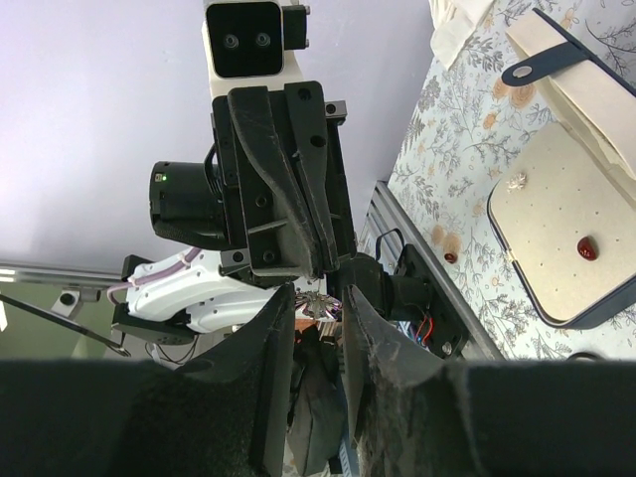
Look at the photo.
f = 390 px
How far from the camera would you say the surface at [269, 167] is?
Depth: 18.1cm.
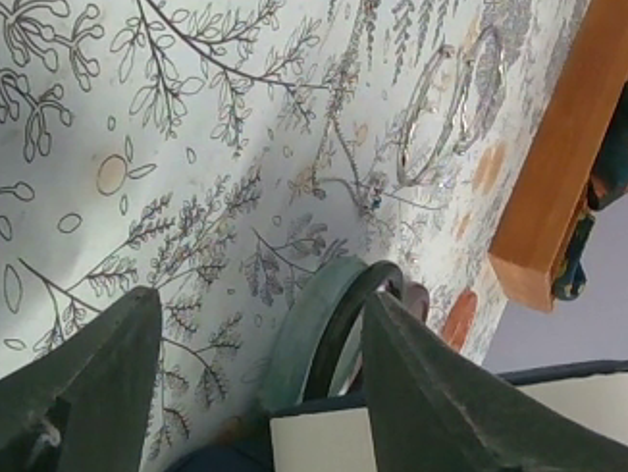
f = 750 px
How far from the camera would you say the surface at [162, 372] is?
Depth: 20.4cm.
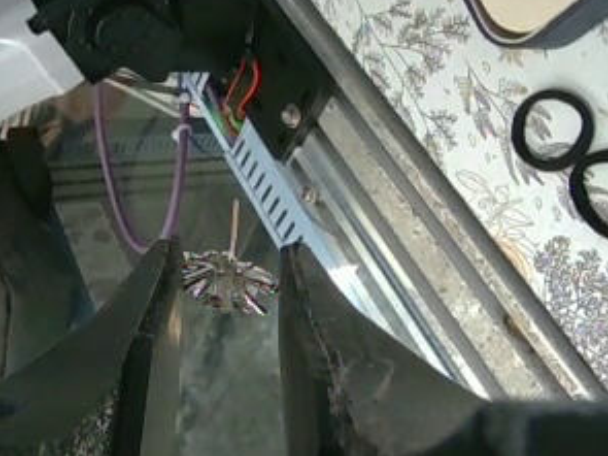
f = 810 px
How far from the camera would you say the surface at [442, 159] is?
Depth: 42.6cm.
